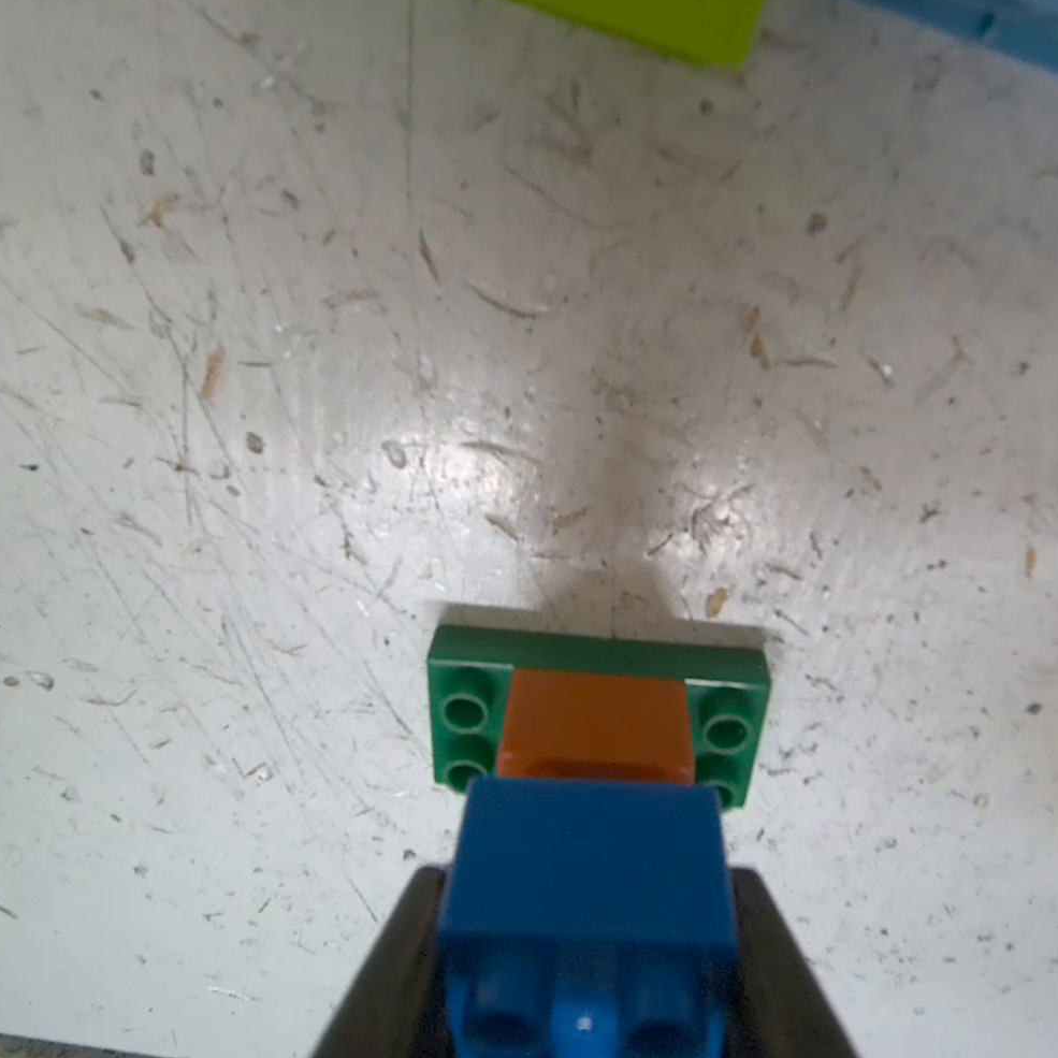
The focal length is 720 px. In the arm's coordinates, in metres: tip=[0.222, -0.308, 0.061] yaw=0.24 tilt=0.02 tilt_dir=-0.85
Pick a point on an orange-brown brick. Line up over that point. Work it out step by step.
Orange-brown brick: at (597, 739)
Going straight down, the gripper lands at: (586, 906)
Error right in the picture: about 0.002 m
Error up in the picture: about 0.003 m
Picture right, in the arm's axes = (cos(yaw), sin(yaw)) = (cos(0.24), sin(0.24)) = (0.971, 0.238)
Picture up, in the arm's axes = (-sin(yaw), cos(yaw)) = (-0.238, 0.971)
Move = error right * picture right + error up * picture up = 0.002 * (0.971, 0.238) + 0.003 * (-0.238, 0.971) = (0.001, 0.003) m
Target = tip + move = (0.222, -0.308) + (0.001, 0.003) = (0.223, -0.305) m
Length of the move = sqrt(0.001^2 + 0.003^2) = 0.003 m
Already lined up (within 0.02 m)? 0.003 < 0.02, so yes
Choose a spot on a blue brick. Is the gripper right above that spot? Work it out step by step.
Blue brick: at (590, 859)
Going straight down, the gripper lands at: (586, 906)
Error right in the picture: about 0.000 m
Error up in the picture: about 0.017 m
Picture right, in the arm's axes = (cos(yaw), sin(yaw)) = (cos(0.24), sin(0.24)) = (0.971, 0.238)
Picture up, in the arm's axes = (-sin(yaw), cos(yaw)) = (-0.238, 0.971)
Move = error right * picture right + error up * picture up = 0.000 * (0.971, 0.238) + 0.017 * (-0.238, 0.971) = (-0.004, 0.017) m
Target = tip + move = (0.222, -0.308) + (-0.004, 0.017) = (0.218, -0.291) m
Length of the move = sqrt((-0.004)^2 + 0.017^2) = 0.017 m
Lined up (within 0.02 m)? 0.017 < 0.02, so yes
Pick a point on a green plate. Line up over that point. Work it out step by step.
Green plate: at (462, 715)
Going straight down, the gripper lands at: (586, 906)
Error right in the picture: about -0.024 m
Error up in the picture: about -0.009 m (as if seen from straight overhead; perspective puts the point's pixel above the landing spot)
Picture right, in the arm's axes = (cos(yaw), sin(yaw)) = (cos(0.24), sin(0.24)) = (0.971, 0.238)
Picture up, in the arm's axes = (-sin(yaw), cos(yaw)) = (-0.238, 0.971)
Move = error right * picture right + error up * picture up = -0.024 * (0.971, 0.238) + (-0.009) * (-0.238, 0.971) = (-0.021, -0.014) m
Target = tip + move = (0.222, -0.308) + (-0.021, -0.014) = (0.201, -0.322) m
Length of the move = sqrt((-0.021)^2 + (-0.014)^2) = 0.025 m
Already lined up (within 0.02 m)? 0.025 >= 0.02, so no
